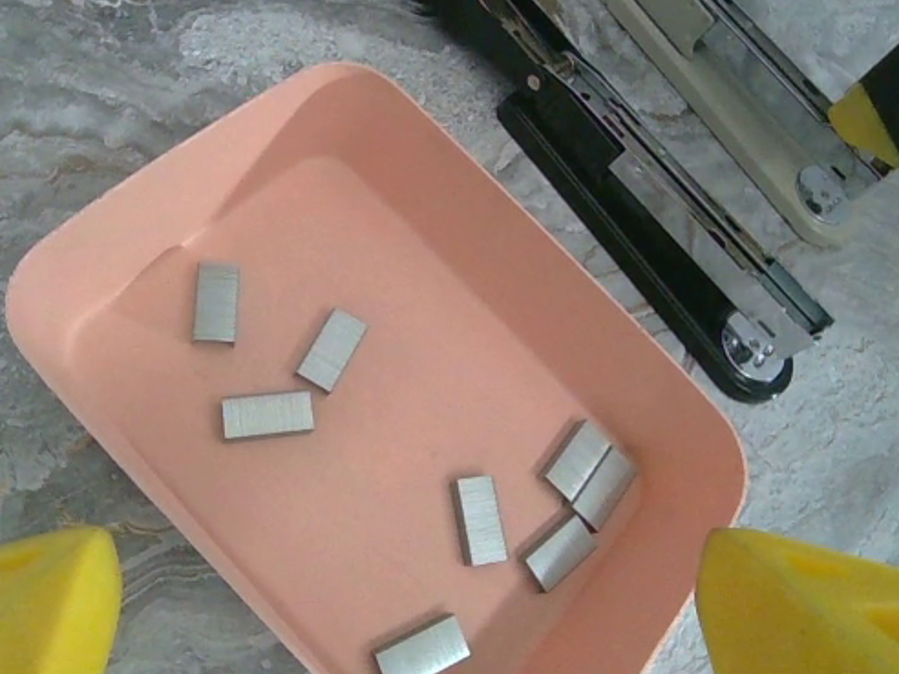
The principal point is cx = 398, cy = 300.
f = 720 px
Operator: Suppose the fingertips of the gripper sit at the origin. Along the camera axes, x right, y forward, z up, where is the stapler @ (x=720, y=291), in cm?
Robot: [11.7, 16.9, 3.8]
